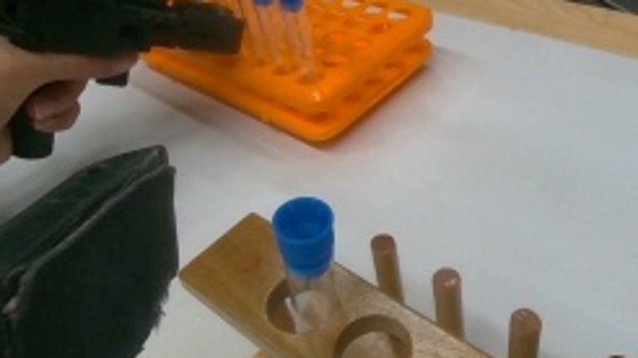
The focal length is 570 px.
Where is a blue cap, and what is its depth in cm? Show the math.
Position in the image: (304, 216)
Opposite edges: (303, 198), (303, 276)
Size in pixels = 276 - 198 = 78 px
Real size ≈ 2.1 cm
Depth = focal length * real size / size in pixels = 570 * 2.1 / 78 = 15.3 cm
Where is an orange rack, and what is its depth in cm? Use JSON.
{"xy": [369, 27], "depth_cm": 39.1}
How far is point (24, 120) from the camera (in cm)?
32.4
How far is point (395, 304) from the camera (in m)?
0.173
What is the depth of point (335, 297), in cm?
17.1
